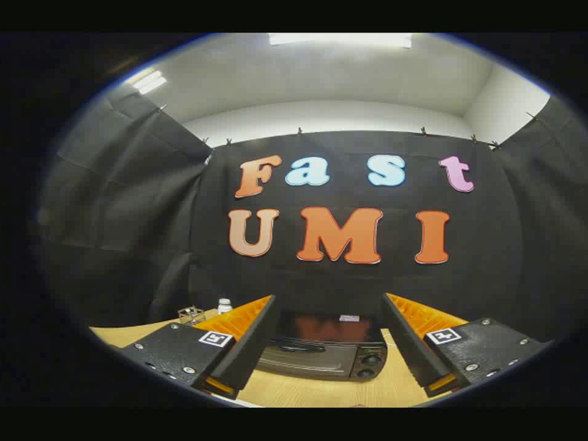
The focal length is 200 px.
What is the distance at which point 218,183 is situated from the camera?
1014mm

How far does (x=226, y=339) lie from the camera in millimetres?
74

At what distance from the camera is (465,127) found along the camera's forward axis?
106.0 centimetres

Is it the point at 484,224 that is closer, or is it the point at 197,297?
the point at 484,224

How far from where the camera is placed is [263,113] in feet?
4.923

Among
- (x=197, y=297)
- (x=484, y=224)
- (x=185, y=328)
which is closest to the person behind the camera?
(x=185, y=328)

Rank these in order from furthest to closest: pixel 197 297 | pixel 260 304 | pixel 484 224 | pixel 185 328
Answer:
1. pixel 197 297
2. pixel 484 224
3. pixel 260 304
4. pixel 185 328

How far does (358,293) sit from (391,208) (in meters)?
0.399

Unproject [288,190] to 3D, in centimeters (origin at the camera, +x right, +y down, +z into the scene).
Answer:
(-2.8, -14.8, 85.6)

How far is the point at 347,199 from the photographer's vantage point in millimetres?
760

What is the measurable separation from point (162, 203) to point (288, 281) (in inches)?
30.71

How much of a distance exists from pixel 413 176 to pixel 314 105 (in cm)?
122.4

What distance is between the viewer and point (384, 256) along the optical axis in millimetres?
662

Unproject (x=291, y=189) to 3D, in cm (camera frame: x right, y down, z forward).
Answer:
(-1.4, -15.4, 85.2)

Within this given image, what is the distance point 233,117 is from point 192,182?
1.003m

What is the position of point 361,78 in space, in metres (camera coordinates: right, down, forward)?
(0.471, -1.366, 1.130)

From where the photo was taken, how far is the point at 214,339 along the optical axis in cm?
7.2

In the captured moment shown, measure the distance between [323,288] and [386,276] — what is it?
0.246m

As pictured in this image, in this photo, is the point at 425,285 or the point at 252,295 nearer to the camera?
the point at 425,285

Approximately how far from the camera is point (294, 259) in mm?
776

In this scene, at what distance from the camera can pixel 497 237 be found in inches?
19.29

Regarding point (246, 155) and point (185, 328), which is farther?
point (246, 155)

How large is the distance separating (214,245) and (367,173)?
0.815 m
